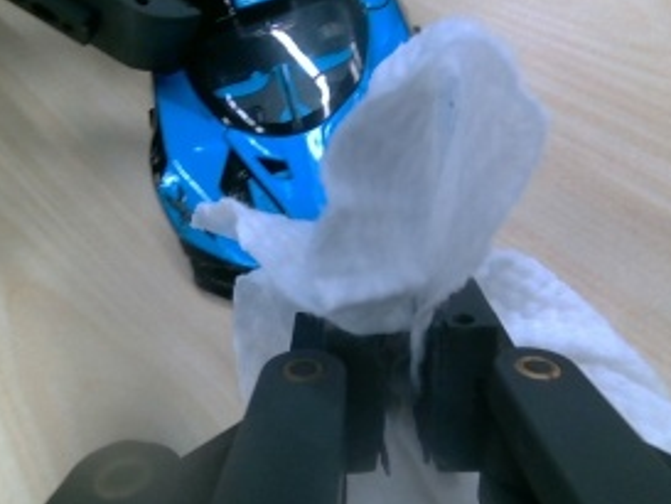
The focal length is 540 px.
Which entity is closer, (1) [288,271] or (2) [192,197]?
(1) [288,271]

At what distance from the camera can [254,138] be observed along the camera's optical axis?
0.382 feet

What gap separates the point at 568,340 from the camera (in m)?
0.085

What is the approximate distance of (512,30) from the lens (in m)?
0.150

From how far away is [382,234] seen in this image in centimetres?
7.4

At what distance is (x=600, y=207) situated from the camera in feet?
0.391

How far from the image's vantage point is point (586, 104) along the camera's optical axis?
133mm

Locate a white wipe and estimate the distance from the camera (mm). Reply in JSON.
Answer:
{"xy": [414, 205], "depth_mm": 72}

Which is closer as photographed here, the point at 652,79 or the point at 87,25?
the point at 87,25

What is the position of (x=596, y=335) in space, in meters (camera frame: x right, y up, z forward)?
(0.043, -0.014, 0.088)

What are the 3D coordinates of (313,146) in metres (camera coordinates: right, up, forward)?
(-0.004, 0.021, 0.109)

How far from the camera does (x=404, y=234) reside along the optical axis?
0.074 metres

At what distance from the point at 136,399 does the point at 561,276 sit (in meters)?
0.094

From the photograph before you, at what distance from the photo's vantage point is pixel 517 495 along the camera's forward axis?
6.2 centimetres

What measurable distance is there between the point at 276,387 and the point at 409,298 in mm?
23

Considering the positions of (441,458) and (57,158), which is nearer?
(441,458)

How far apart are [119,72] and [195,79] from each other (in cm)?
6.0

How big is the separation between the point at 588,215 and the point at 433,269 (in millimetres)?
62
